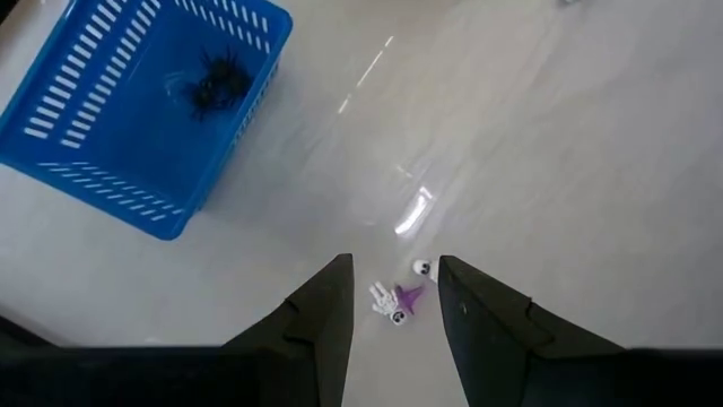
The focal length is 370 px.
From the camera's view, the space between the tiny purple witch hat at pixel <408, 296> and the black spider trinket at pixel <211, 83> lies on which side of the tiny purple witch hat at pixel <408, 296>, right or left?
Left.

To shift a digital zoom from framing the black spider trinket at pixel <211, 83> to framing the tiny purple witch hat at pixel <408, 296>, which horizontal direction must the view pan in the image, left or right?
Right.

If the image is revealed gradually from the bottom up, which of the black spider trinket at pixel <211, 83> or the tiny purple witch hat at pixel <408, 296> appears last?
The black spider trinket.

